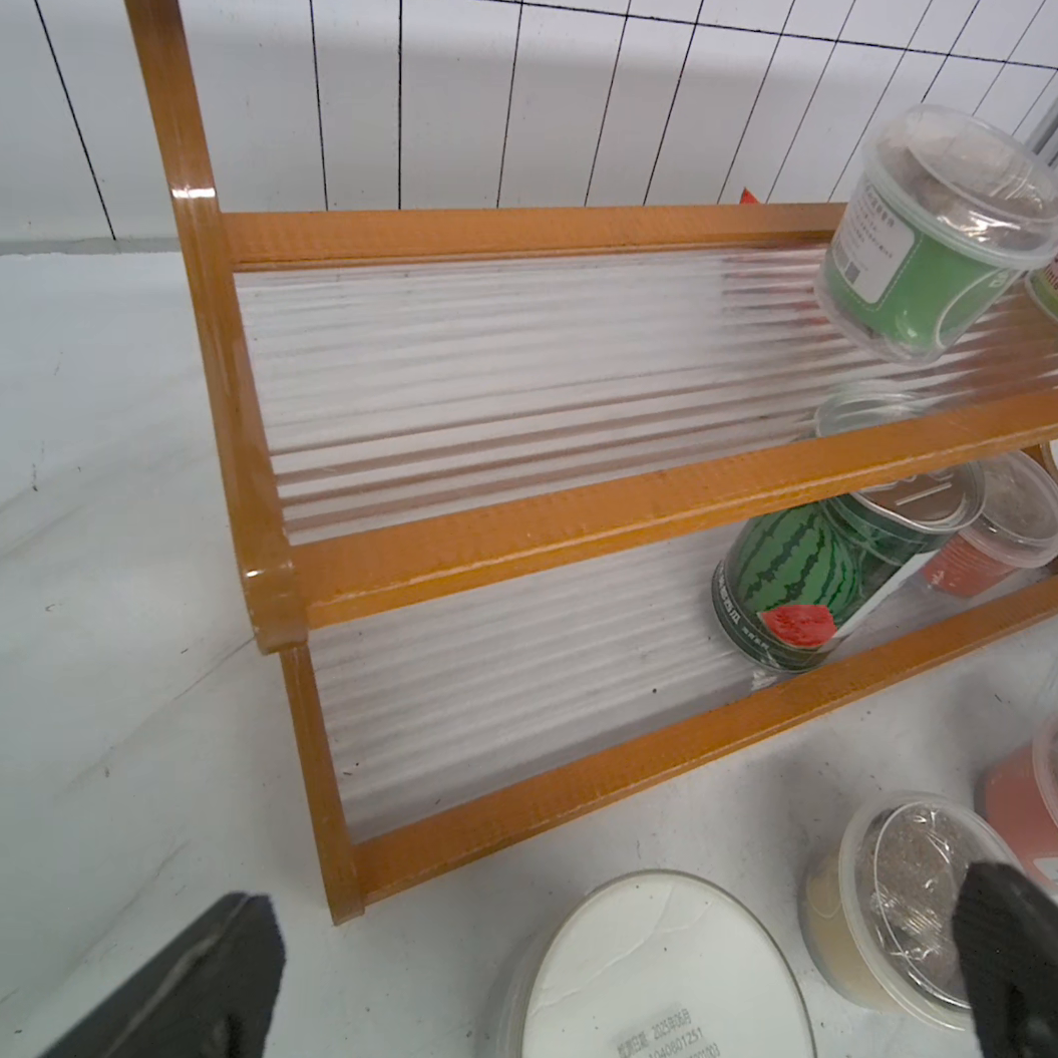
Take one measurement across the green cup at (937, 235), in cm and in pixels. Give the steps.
True size ≈ 7.0 cm
Edge pixels: (863, 147), (994, 302)
Size in pixels = sqrt((994 - 863)^2 + (302 - 147)^2) = 203 px
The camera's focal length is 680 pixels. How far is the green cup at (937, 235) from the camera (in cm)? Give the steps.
Distance = focal length * true size / size in pixels = 680 * 7.0 / 203 = 23.4 cm
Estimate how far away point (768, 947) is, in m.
0.198
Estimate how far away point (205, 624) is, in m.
0.307
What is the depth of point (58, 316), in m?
0.379
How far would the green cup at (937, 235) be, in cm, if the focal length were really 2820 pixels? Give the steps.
Distance = focal length * true size / size in pixels = 2820 * 7.0 / 203 = 97.2 cm
